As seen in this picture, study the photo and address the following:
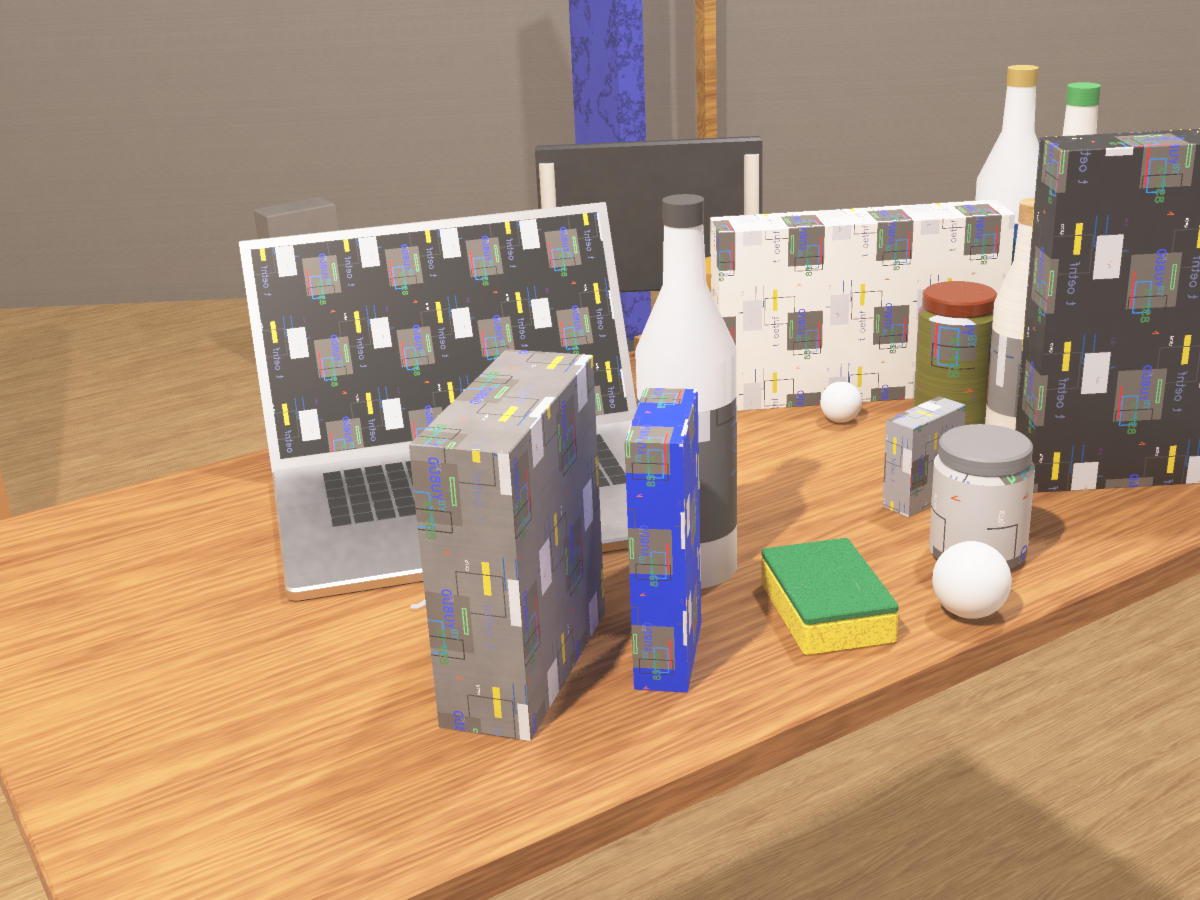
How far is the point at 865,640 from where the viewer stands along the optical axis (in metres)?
1.036

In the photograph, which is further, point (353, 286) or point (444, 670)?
point (353, 286)

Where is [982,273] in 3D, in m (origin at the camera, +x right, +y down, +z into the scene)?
(0.374, -0.173, 1.408)

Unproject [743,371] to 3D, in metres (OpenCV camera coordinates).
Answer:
(0.143, -0.078, 1.430)

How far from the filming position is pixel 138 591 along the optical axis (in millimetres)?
1161

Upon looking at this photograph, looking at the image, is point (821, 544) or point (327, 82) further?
point (327, 82)

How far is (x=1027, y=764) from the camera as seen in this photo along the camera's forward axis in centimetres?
229.6

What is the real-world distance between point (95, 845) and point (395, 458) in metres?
0.539

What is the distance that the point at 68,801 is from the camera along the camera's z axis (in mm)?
916

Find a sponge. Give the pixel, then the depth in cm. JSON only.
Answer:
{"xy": [829, 596], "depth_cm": 104.6}

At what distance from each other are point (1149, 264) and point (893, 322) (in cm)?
29.6

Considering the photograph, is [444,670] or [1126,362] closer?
[444,670]

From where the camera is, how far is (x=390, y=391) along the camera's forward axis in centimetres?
136.1

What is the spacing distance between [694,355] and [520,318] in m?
0.374

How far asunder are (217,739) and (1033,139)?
1002 millimetres

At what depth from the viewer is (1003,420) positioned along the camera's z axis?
1.313 m

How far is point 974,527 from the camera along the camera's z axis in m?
1.107

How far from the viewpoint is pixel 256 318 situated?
134.0 centimetres
